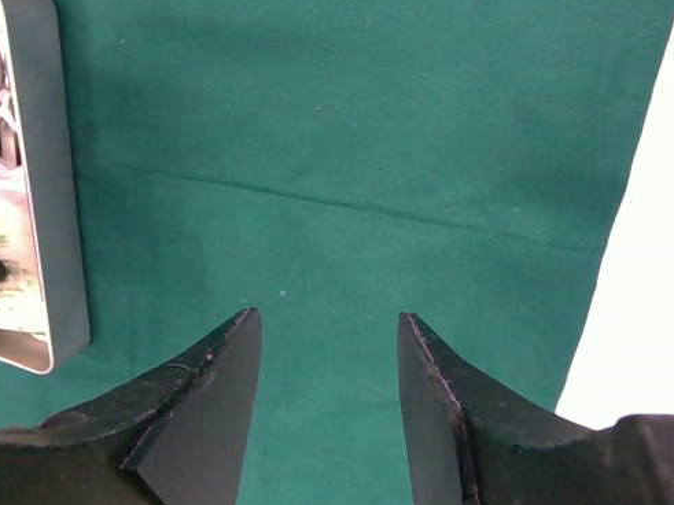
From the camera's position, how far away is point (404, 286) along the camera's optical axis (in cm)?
23.4

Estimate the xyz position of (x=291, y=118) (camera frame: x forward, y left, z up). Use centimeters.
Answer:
(22.7, 1.9, 5.6)

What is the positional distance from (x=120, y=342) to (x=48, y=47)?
0.159 metres

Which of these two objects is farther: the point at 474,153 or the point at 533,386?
the point at 533,386

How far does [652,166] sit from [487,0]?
8.2 centimetres

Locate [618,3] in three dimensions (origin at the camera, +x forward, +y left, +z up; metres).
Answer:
(0.173, -0.092, 0.081)

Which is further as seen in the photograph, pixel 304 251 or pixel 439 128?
pixel 304 251

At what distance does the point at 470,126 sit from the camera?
0.664 feet

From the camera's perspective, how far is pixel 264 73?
0.224m

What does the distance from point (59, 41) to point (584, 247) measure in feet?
0.817

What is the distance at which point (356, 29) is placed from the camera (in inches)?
8.06

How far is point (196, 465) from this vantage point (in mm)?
90

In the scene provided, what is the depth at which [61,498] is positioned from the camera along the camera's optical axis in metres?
0.052

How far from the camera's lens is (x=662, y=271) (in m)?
0.197

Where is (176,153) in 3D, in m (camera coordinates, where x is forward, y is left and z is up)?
(0.253, 0.075, 0.046)

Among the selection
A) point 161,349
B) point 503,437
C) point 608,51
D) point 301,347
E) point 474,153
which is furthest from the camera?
point 161,349

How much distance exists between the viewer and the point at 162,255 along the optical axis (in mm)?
277

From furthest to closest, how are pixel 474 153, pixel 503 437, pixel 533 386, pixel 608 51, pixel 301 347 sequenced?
pixel 301 347
pixel 533 386
pixel 474 153
pixel 608 51
pixel 503 437

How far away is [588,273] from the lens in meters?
0.205

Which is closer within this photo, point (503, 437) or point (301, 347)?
point (503, 437)

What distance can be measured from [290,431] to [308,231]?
11.5 centimetres

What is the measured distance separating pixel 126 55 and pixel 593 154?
201 mm

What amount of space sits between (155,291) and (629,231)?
0.738 ft
